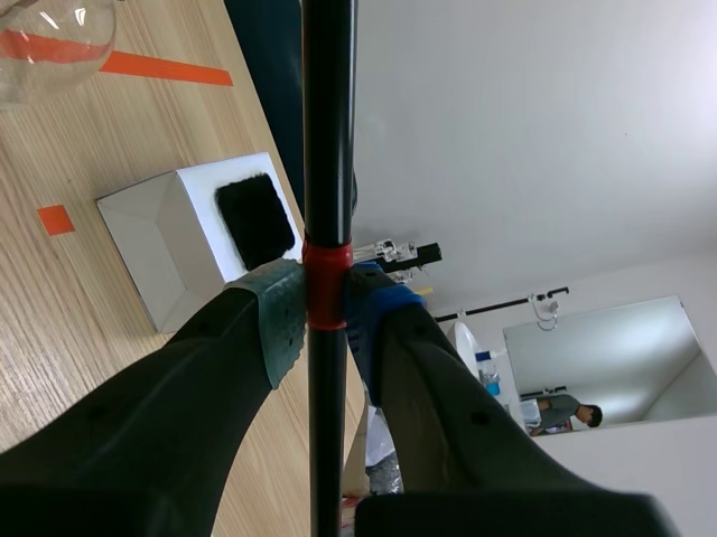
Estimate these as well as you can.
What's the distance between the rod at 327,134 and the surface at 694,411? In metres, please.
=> 2.845 m
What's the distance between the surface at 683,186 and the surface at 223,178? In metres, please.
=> 2.156 m
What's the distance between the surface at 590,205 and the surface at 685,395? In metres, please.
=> 1.202 m
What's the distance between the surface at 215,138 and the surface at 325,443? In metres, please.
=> 0.440 m
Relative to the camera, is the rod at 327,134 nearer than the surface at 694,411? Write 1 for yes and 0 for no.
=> 1
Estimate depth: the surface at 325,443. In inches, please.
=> 5.4 in
